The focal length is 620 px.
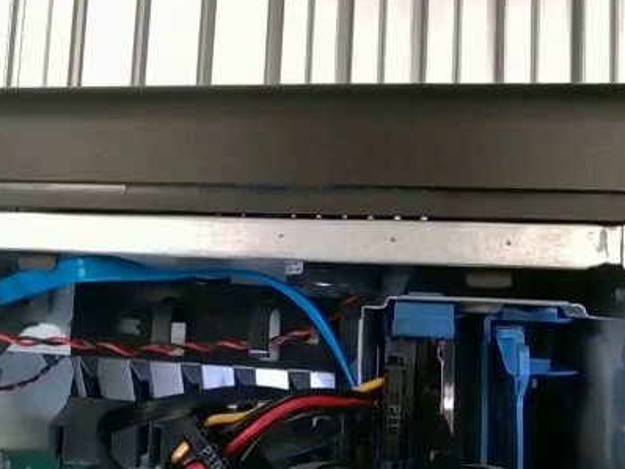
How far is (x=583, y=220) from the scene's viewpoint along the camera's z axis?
0.474 feet

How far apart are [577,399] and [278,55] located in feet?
0.81

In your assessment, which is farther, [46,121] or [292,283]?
[292,283]

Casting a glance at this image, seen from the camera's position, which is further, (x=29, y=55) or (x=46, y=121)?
(x=29, y=55)

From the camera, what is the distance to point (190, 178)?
0.16 m

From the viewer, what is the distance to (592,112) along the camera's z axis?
0.484 feet

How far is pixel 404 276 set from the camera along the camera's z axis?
170mm

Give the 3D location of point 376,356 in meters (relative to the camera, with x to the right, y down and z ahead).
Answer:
(0.018, 0.034, 0.172)

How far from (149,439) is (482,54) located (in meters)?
0.26

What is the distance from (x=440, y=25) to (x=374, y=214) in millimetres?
223

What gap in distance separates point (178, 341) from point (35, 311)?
0.06 metres

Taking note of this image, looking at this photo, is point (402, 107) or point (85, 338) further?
point (85, 338)

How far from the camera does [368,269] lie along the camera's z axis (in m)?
0.17

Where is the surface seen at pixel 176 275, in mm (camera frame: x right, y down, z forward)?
(-40, 12, 185)

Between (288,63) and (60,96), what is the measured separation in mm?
193

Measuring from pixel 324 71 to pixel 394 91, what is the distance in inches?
7.75

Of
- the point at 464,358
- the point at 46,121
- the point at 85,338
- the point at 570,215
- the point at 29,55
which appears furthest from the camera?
the point at 29,55

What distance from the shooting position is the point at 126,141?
16.8 cm

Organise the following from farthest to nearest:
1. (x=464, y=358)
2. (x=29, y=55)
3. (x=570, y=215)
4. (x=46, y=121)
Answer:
(x=29, y=55)
(x=464, y=358)
(x=46, y=121)
(x=570, y=215)

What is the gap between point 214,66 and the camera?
36.1cm

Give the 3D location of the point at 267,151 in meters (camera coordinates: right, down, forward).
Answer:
(-0.011, -0.021, 0.160)

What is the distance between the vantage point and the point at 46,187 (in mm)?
172

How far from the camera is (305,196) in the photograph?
15.8 cm
